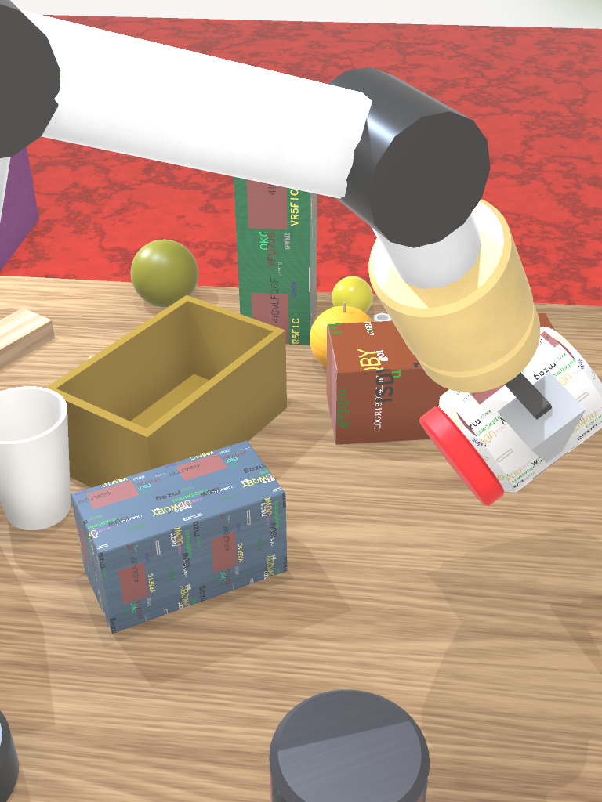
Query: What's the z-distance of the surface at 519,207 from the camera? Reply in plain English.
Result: About 3.177 metres.
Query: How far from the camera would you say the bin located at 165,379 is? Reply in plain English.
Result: Somewhere near 0.862 metres.
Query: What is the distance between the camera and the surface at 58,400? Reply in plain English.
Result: The camera is 0.719 metres from the surface at 58,400.
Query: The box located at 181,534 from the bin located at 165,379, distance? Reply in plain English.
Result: About 0.253 metres.
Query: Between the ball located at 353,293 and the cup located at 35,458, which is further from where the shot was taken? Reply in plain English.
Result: Probably the ball.
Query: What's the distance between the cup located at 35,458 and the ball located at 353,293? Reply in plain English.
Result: It's about 0.379 metres.
